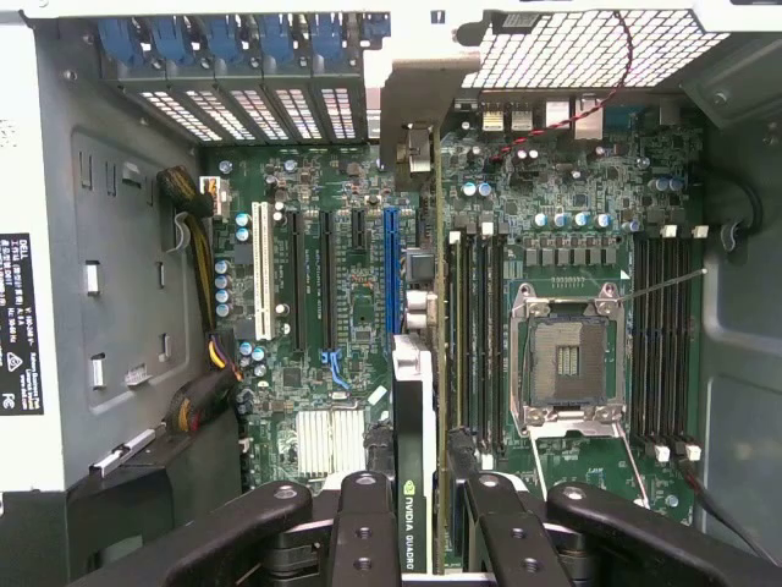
* **the open processor socket width estimate (inches):** 3
* **true distance the motherboard at (347, 219) to the open processor socket at (568, 362) (inches):** 7
* **depth reading for the open processor socket (inches):** 13
